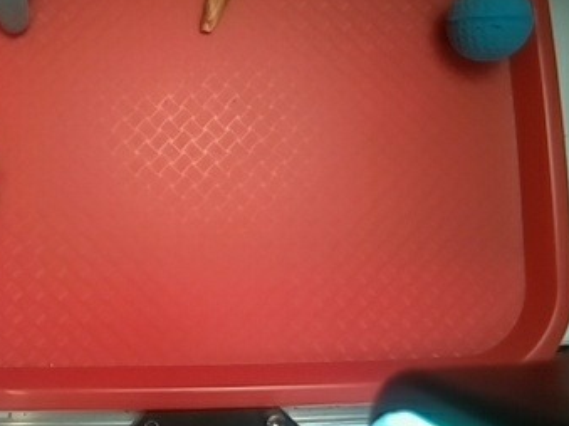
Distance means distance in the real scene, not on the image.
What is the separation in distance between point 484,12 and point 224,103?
0.14m

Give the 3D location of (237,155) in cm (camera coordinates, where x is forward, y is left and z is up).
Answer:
(29.7, 2.4, 3.1)

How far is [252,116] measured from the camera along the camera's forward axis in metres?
0.30

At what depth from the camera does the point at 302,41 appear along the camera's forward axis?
31.3 cm

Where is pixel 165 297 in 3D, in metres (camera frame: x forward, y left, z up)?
(0.279, 0.059, -0.043)

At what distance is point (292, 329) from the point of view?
29.3 centimetres

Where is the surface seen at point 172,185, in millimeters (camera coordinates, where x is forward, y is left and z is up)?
(287, 57, 15)

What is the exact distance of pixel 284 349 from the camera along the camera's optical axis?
0.29 meters

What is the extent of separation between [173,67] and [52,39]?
6.7 centimetres

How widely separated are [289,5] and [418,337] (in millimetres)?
193

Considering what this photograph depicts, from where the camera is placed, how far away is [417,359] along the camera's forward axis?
30.7cm

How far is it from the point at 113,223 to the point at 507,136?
22.4 centimetres

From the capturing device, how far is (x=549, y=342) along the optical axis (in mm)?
317

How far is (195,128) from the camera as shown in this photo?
0.29 metres

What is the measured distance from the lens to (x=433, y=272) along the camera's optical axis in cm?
31.6

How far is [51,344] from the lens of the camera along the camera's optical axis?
0.26 meters

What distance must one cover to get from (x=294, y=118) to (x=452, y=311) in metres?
0.13
